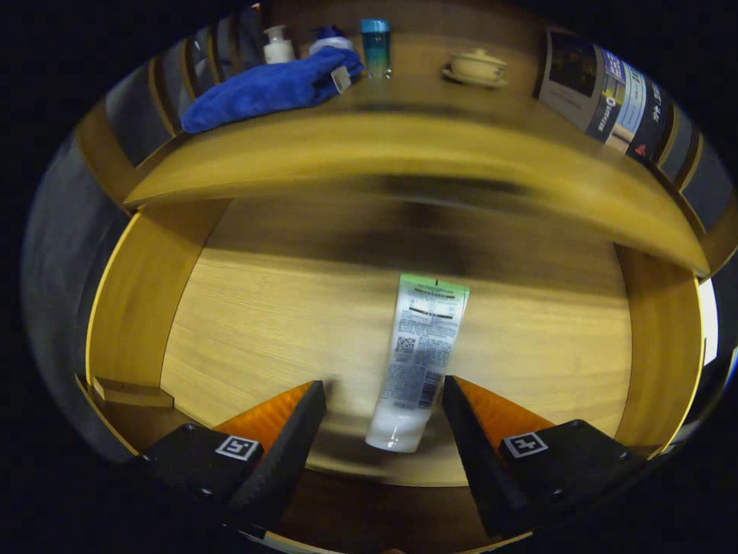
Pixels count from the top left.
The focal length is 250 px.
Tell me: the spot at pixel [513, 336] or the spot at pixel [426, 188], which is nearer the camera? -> The spot at pixel [426, 188]
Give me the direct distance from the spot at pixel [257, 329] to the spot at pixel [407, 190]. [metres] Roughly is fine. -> 0.17 meters
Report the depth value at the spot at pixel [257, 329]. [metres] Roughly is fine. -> 0.19 meters
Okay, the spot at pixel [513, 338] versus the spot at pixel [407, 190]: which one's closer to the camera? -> The spot at pixel [407, 190]
